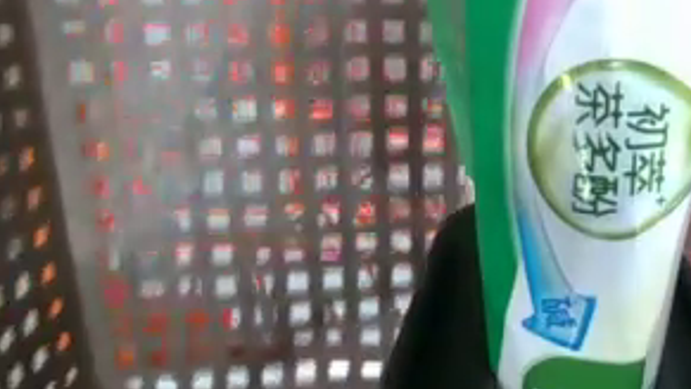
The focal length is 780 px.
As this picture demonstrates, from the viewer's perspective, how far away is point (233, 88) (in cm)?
24.4

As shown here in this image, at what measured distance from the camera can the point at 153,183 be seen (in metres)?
0.250

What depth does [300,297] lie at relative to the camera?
0.260 meters

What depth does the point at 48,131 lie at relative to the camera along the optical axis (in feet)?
0.802

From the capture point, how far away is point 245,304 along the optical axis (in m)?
0.260

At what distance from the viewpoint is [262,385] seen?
10.48 inches

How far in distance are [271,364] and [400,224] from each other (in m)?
0.064

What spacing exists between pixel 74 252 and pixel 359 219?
0.086 meters

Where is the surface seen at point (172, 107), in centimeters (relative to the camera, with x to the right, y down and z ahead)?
(-4.9, -2.5, 24.5)

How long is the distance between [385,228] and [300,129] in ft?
0.136

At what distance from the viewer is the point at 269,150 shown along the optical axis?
0.815 ft

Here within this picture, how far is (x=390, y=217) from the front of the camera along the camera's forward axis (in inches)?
10.01

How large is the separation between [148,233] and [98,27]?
2.41 inches

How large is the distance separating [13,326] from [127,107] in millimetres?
68

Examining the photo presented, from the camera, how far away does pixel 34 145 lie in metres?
0.238

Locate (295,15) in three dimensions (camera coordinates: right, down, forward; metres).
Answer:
(-0.013, -0.052, 0.239)

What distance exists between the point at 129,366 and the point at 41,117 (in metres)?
0.081

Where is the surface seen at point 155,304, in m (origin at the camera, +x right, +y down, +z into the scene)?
(-0.058, 0.036, 0.259)
